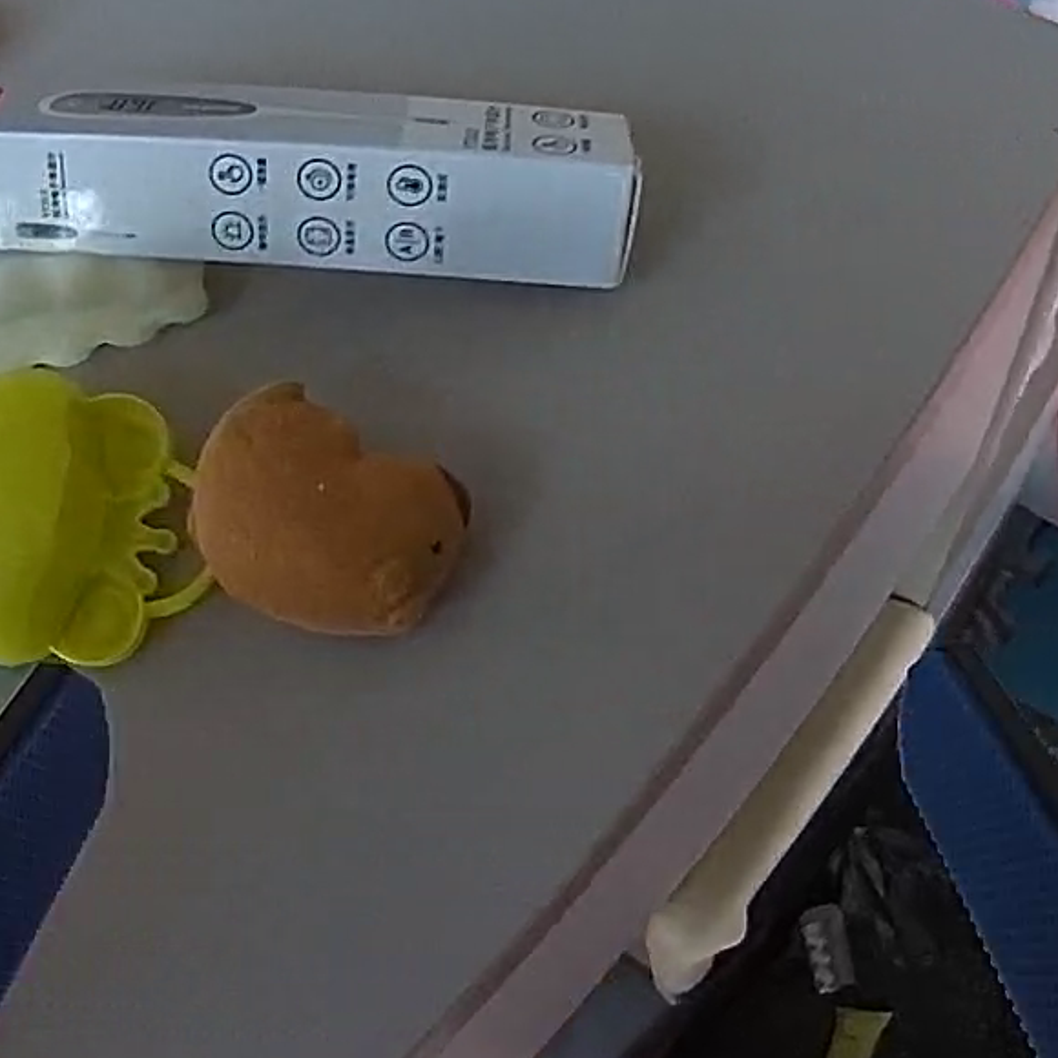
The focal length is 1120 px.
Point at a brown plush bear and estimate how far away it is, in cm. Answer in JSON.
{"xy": [316, 531], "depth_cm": 17.5}
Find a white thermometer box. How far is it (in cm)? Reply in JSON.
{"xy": [174, 168], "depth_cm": 20.3}
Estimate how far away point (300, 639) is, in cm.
19.2
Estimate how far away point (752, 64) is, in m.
0.261
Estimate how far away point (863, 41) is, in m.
0.261
